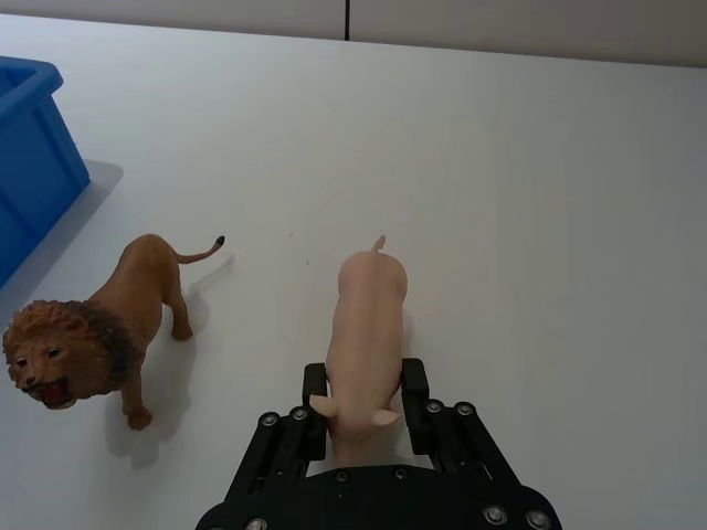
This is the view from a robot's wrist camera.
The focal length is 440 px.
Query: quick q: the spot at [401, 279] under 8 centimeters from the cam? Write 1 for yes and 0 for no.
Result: 0
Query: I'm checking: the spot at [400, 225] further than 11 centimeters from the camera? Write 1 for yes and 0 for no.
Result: 1
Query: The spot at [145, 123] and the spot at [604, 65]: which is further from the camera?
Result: the spot at [604, 65]
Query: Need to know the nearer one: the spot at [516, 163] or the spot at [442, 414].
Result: the spot at [442, 414]
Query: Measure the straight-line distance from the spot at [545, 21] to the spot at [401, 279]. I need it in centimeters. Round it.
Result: around 37 centimeters
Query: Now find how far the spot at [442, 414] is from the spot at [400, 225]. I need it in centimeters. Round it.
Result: around 14 centimeters
